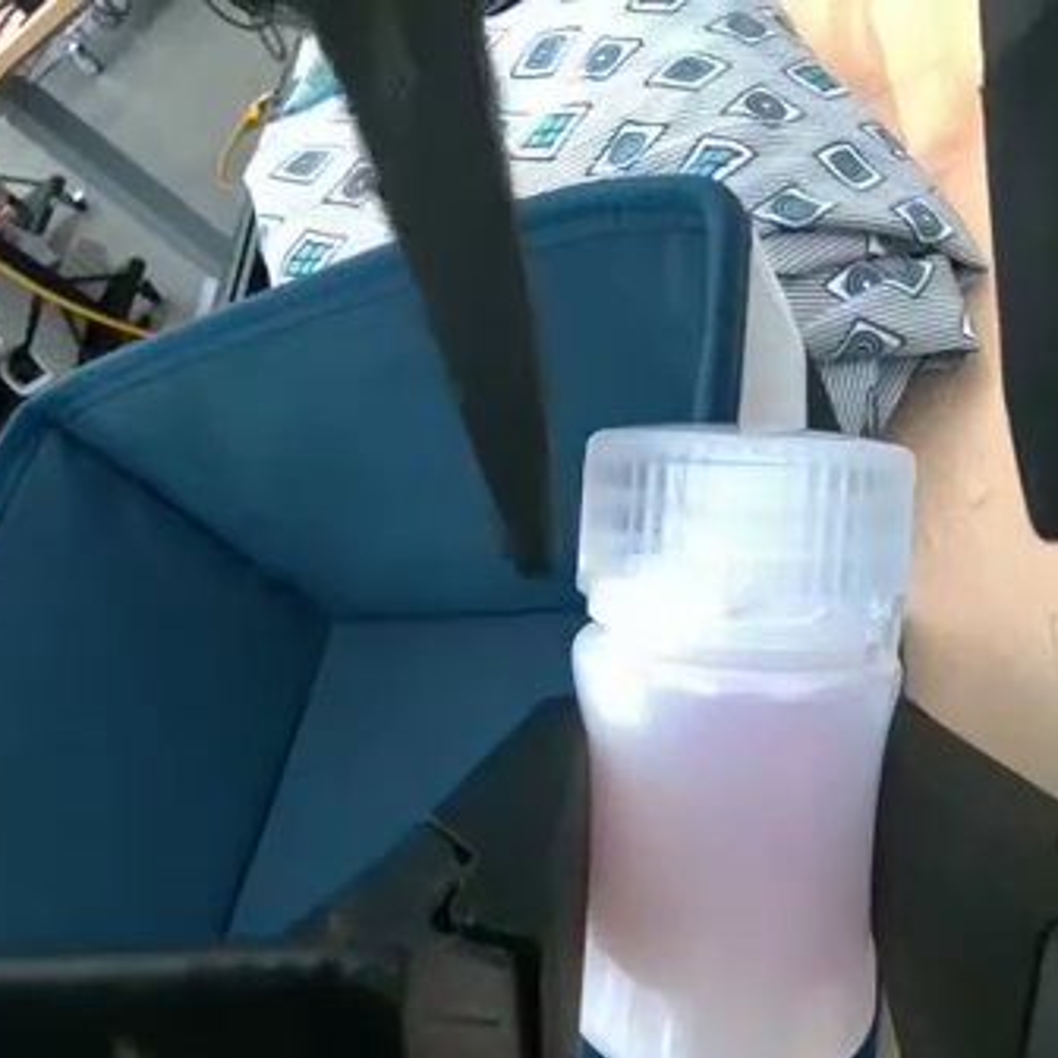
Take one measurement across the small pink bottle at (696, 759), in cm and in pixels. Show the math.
Real size ~ 2.6 cm
Endpoints: (592, 754), (878, 770)
Size in the image = sqrt((878 - 592)**2 + (770 - 754)**2) = 286 px
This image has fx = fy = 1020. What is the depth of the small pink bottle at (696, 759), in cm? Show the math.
Distance = focal length * real size / size in the image = 1020 * 2.6 / 286 = 9.3 cm
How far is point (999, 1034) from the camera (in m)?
0.07
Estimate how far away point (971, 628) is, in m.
0.25
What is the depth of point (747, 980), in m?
0.09
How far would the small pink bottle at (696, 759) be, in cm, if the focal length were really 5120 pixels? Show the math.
Distance = focal length * real size / size in the image = 5120 * 2.6 / 286 = 46.5 cm
